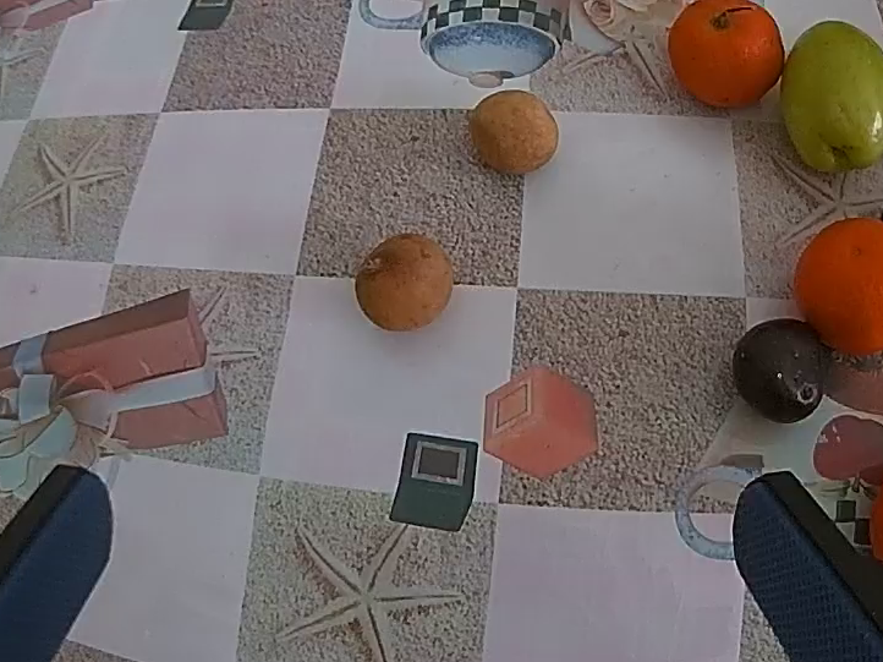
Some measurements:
Q: the brown fruit at column 405, row 282 broader than 6 centimeters
A: nope
Q: Depth of the green fruit at column 840, row 89 from the viewer, in cm? No need to be exact. Reply in plain English.
A: In camera coordinates, the green fruit at column 840, row 89 has a depth of 19 centimeters.
